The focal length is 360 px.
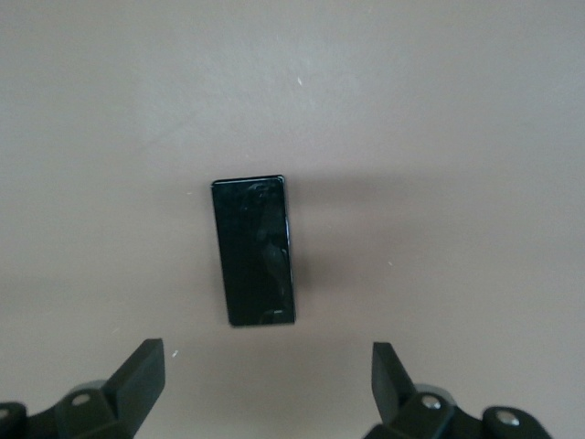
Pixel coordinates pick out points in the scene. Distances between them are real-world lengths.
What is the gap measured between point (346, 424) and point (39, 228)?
0.399 meters

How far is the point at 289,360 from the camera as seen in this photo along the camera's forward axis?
0.392 metres

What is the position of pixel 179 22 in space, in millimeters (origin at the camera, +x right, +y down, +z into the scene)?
(-103, -177, 312)

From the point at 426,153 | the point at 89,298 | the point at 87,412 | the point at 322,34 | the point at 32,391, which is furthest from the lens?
the point at 32,391

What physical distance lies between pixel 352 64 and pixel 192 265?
0.824 ft

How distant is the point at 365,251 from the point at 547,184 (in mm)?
192

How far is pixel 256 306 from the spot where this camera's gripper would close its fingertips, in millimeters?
210

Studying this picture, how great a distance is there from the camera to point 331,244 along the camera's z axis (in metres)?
0.363

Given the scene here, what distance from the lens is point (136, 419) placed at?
0.124 m

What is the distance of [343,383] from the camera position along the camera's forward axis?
39.9 cm

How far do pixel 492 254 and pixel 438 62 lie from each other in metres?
0.199

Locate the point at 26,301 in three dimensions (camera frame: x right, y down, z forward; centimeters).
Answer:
(-28.5, 8.6, 37.3)

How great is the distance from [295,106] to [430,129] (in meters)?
0.130

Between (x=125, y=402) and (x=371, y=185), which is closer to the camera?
(x=125, y=402)

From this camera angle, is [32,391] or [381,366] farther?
[32,391]

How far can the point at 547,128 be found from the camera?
336mm

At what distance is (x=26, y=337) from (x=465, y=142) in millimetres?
502

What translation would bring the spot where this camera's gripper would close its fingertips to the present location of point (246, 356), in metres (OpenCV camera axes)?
(-0.043, 0.090, 0.227)

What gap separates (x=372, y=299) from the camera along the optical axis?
1.235 ft

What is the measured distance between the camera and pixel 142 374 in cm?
12.9

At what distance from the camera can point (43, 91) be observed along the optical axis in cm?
32.5

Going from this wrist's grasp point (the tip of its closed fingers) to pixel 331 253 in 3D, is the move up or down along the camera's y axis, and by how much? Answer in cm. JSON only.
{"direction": "up", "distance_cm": 2.6}

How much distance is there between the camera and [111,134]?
13.18 inches

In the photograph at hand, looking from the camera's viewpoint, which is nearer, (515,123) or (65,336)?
(515,123)

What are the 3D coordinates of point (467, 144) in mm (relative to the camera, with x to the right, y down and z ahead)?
(167, -73, 339)

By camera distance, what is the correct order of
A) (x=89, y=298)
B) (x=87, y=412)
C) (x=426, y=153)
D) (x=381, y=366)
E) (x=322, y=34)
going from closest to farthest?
(x=87, y=412), (x=381, y=366), (x=322, y=34), (x=426, y=153), (x=89, y=298)

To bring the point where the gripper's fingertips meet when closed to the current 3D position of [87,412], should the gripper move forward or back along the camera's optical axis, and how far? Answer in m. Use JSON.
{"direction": "back", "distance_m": 0.063}
